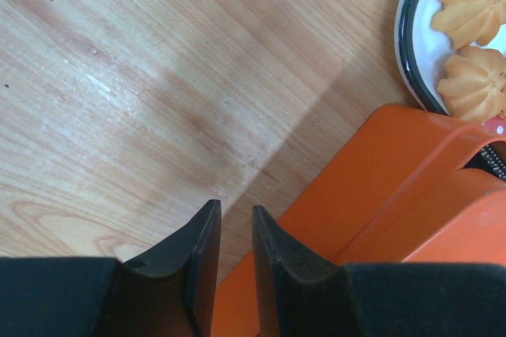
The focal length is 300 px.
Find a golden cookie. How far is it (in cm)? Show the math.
Location: (471, 20)
Opposite edges: (431, 24), (502, 24)
Span in the image = 502 - 431 = 71 px
Physical span ≈ 3.5 cm
Distance from the camera = focal length × physical span / span in the image = 300 × 3.5 / 71 = 14.8 cm
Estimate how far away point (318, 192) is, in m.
0.162
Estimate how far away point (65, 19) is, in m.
0.120
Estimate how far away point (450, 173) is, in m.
0.112
